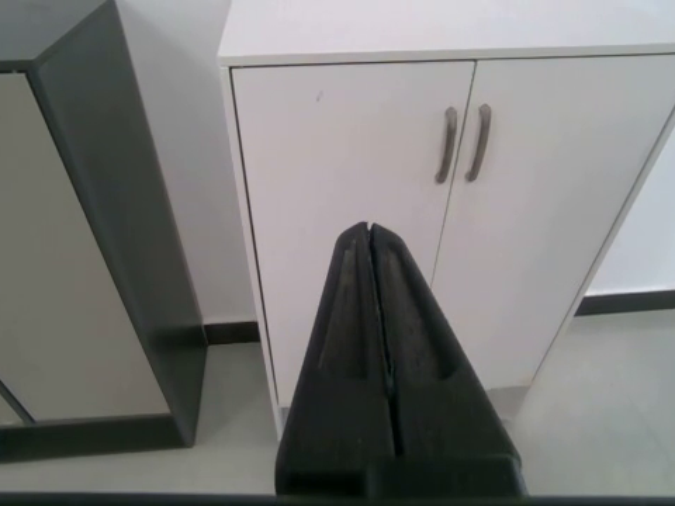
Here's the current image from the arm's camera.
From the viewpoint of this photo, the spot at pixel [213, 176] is 83 centimeters away.
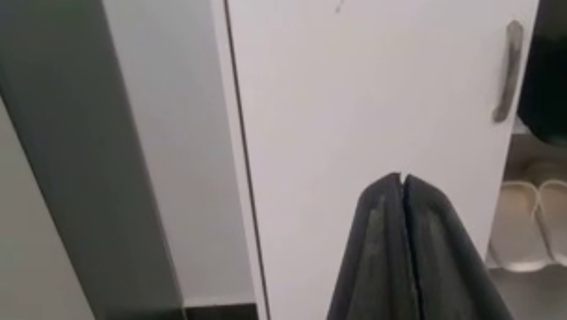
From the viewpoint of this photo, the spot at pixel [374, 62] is 51 centimeters away.
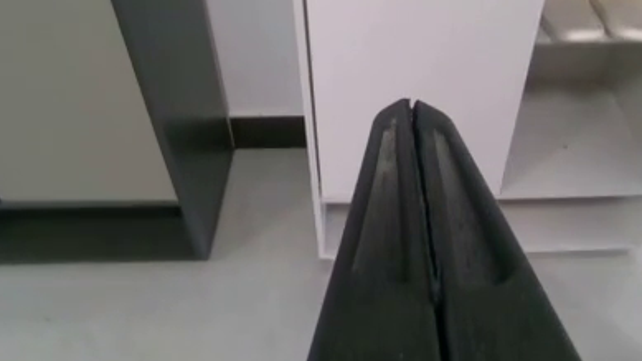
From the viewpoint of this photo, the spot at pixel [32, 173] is 73 centimeters away.
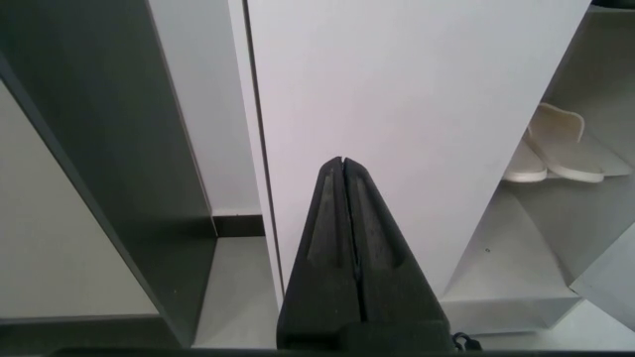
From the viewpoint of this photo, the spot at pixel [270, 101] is 27 centimeters away.
